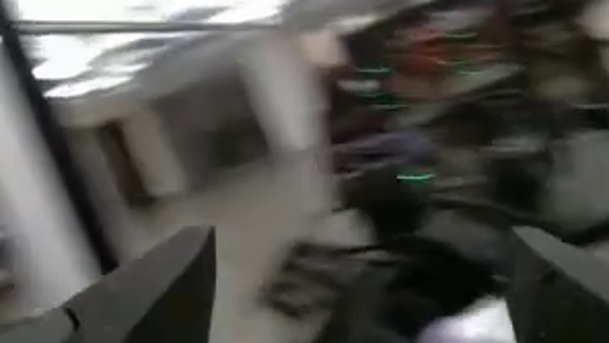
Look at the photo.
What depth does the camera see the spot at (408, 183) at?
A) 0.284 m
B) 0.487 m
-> B) 0.487 m
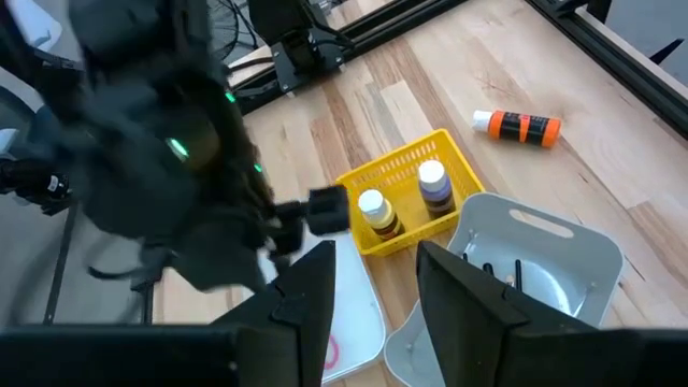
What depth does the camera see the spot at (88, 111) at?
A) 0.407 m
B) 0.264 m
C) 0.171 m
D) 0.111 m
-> C) 0.171 m
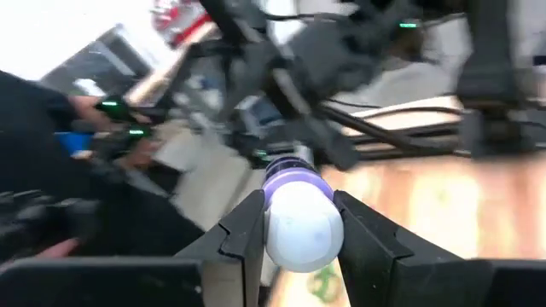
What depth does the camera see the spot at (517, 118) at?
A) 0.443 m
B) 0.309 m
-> A) 0.443 m
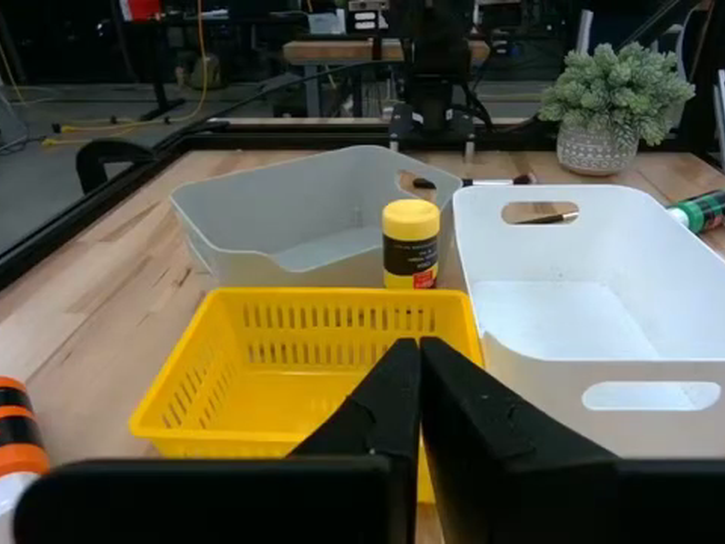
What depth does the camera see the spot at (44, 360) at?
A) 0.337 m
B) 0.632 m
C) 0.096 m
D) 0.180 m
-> A) 0.337 m
